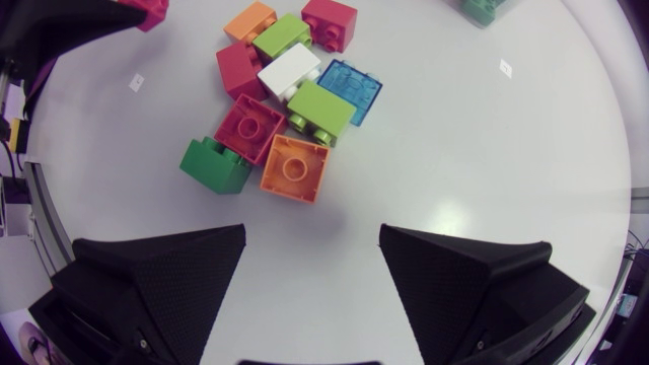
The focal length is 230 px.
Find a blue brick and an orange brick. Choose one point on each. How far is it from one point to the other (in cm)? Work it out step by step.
Blue brick: at (348, 82), depth ≈ 11.7 cm
Orange brick: at (258, 16), depth ≈ 12.2 cm
Offset across the image ≈ 7.6 cm
Depth offset = 12.2 − 11.7 = 0.5 cm
Distance = √(offset across the image² + depth offset²) = √(7.6² + 0.5²) = 7.6 cm
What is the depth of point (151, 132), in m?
0.15
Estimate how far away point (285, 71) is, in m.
0.12
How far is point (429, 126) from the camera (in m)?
0.14
